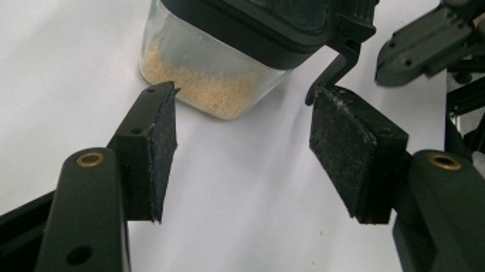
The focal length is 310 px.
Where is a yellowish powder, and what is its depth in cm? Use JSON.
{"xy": [219, 95], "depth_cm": 16.3}
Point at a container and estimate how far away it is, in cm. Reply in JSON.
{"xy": [257, 0], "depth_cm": 11.8}
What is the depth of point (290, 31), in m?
0.12
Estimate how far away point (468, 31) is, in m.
0.13
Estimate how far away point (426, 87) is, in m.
0.27
